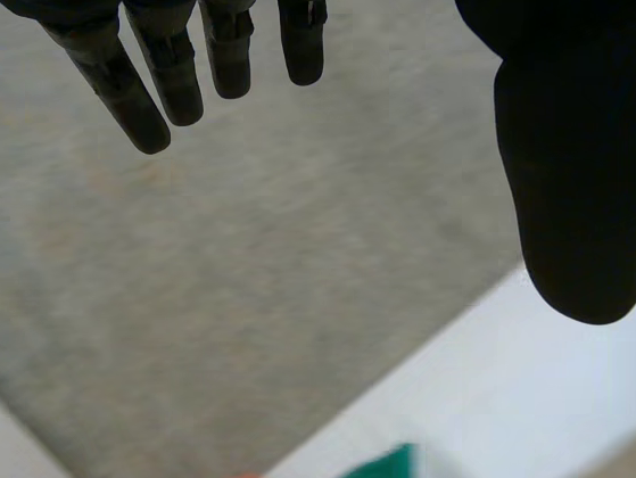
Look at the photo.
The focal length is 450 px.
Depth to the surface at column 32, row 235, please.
About 0.534 meters.
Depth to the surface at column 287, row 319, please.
About 0.584 meters.
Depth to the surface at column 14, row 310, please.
About 0.530 meters.
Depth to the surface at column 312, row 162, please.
About 0.593 meters.
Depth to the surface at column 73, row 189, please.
About 0.543 meters.
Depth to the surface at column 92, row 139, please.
About 0.541 meters.
